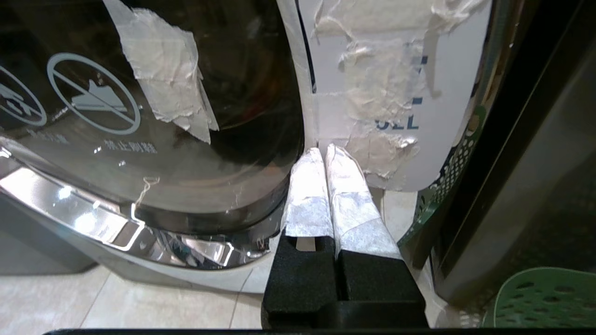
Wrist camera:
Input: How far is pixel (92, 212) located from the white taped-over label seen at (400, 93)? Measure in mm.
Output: 439
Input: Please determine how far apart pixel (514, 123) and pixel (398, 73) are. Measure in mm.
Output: 165
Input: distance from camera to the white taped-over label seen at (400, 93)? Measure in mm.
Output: 179
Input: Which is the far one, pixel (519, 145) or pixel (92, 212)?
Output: pixel (92, 212)
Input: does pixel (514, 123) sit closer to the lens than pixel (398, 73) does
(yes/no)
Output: no
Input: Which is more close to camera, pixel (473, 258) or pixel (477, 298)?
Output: pixel (473, 258)
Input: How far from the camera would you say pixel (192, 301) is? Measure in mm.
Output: 643
